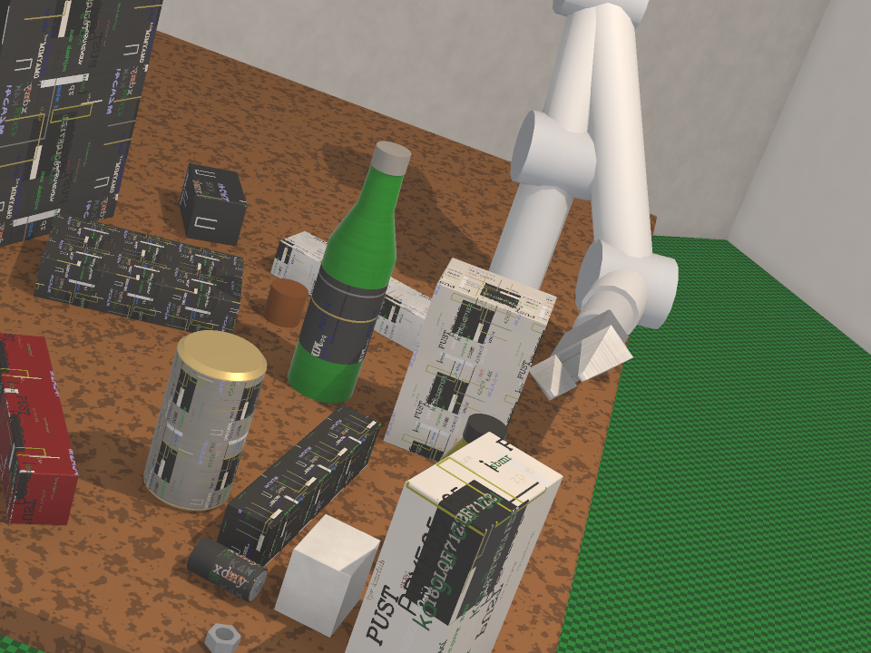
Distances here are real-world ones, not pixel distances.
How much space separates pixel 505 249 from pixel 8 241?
47.7 centimetres

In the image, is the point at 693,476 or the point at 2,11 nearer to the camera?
the point at 2,11

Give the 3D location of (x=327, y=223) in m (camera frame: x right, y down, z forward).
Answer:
(-0.119, -0.113, 1.651)

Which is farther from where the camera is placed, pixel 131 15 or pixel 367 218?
pixel 131 15

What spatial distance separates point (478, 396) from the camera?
4.091 ft

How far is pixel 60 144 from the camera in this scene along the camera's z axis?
1.379 m

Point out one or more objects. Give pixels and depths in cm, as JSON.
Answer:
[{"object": "block", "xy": [327, 575], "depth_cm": 101.6}, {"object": "nut", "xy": [222, 638], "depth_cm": 99.7}]

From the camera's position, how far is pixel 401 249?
1.649 metres

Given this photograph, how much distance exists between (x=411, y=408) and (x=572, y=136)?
34.2cm

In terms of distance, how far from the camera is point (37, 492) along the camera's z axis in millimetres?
1030

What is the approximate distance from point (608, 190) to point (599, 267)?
7.5cm

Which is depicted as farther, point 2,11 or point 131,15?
point 131,15

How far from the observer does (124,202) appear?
154.1 centimetres

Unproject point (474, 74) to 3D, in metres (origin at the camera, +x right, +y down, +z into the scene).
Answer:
(0.107, -0.686, 4.097)

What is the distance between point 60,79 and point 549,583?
617mm

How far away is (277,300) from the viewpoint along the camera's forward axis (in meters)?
1.398

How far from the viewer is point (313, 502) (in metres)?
1.130

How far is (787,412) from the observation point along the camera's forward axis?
3901 millimetres
